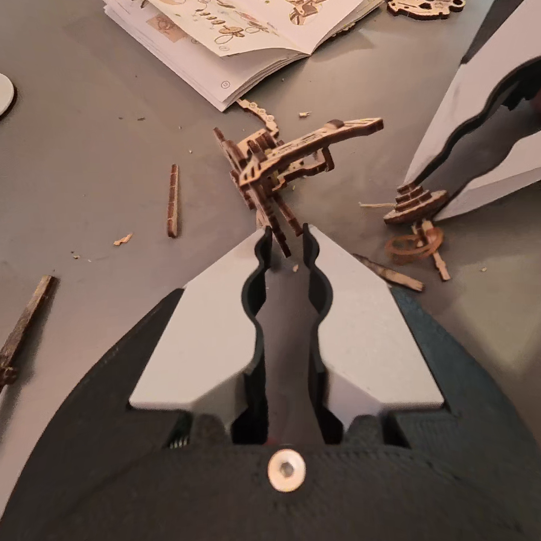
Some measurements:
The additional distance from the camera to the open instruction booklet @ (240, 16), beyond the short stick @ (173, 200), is 3.9 centimeters.
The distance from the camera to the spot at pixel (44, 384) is 16.2 centimeters.
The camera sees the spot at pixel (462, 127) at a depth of 14.1 centimeters.
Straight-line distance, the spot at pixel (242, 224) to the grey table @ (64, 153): 13.6 centimeters.
